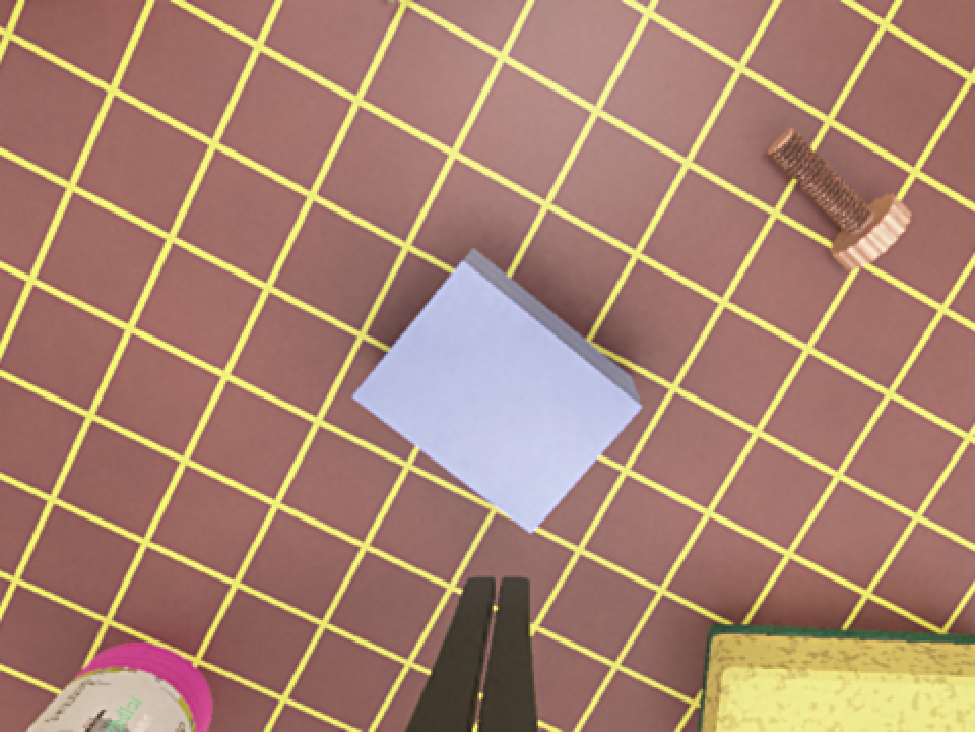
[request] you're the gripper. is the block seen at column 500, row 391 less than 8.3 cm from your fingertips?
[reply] no
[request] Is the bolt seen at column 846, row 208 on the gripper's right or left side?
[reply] right
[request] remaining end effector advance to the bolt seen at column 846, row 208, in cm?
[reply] approximately 14.0 cm
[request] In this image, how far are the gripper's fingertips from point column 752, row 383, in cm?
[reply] approximately 17.0 cm
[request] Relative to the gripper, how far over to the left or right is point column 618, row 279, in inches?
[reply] 1.0 in right
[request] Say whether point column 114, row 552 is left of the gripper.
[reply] yes
